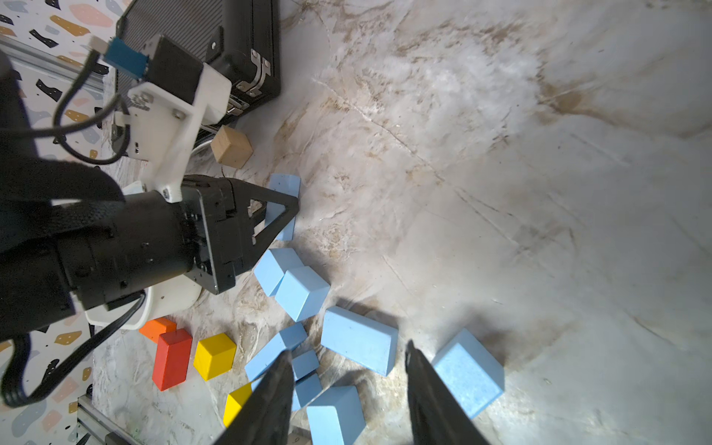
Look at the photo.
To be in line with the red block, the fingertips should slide 23.1 cm to the left.
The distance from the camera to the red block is 32.4 cm.
